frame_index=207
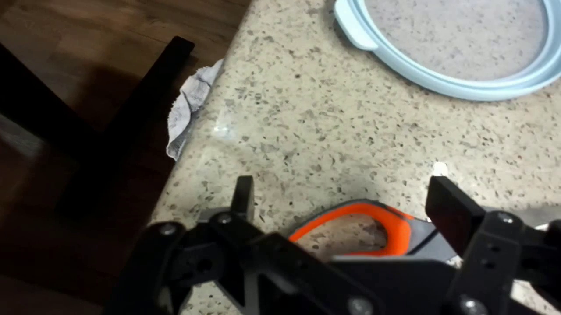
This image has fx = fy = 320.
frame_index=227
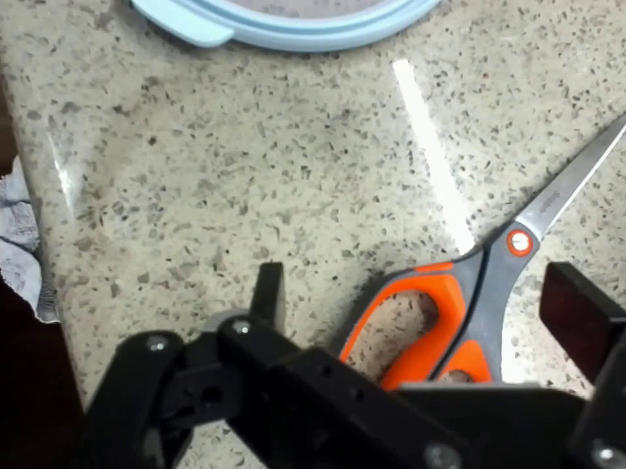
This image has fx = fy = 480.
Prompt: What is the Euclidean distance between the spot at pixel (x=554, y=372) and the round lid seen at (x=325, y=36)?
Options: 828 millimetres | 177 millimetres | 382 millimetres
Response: 177 millimetres

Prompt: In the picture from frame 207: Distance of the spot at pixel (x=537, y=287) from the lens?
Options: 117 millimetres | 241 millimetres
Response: 117 millimetres

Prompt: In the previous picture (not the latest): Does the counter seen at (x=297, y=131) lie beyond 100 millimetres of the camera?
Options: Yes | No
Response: Yes

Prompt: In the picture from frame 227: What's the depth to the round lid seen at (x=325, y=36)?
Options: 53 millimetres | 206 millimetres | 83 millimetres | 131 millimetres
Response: 206 millimetres

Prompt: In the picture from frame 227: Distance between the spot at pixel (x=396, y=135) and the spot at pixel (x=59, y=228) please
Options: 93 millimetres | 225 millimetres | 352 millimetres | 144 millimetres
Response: 144 millimetres

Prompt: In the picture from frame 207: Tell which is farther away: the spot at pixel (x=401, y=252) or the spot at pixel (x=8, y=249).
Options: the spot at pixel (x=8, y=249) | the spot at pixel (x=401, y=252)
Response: the spot at pixel (x=8, y=249)

